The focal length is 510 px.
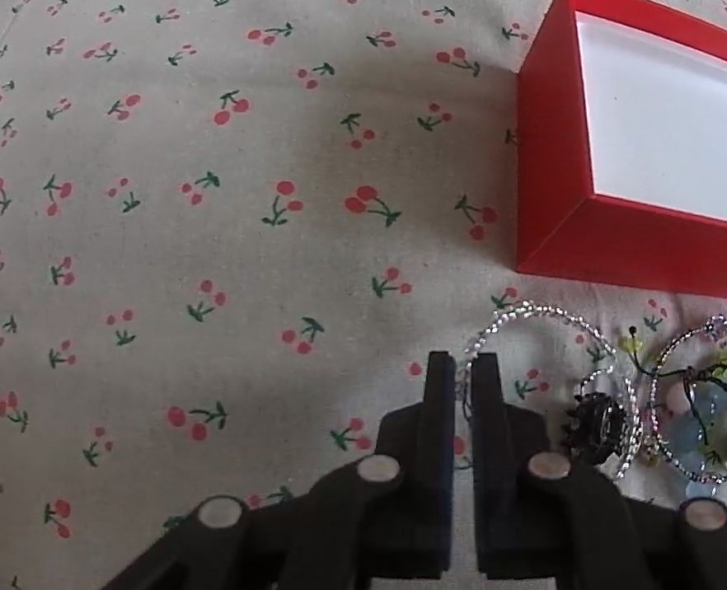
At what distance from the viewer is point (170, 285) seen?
0.157 metres

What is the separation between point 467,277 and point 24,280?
161mm

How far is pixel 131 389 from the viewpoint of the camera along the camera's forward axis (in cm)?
14.8

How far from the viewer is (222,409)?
0.147 metres

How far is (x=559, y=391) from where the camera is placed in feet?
0.502

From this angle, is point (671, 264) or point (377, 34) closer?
point (671, 264)

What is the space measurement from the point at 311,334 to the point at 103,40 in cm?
16.4

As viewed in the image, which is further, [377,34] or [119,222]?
[377,34]

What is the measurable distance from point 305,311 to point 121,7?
0.174 metres

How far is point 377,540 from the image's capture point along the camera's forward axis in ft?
0.235

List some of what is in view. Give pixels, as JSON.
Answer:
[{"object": "clear bead bracelet", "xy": [540, 321]}]

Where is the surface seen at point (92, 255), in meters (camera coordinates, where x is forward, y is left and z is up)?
(0.159, 0.096, 0.011)

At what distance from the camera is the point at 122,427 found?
14.5cm

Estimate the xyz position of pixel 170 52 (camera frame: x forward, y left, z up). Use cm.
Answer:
(18.3, 8.5, 9.6)

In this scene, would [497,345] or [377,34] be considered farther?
[377,34]

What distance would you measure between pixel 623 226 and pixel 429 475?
88 millimetres

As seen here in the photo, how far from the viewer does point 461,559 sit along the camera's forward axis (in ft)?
0.449

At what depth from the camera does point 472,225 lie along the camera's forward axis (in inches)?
6.52
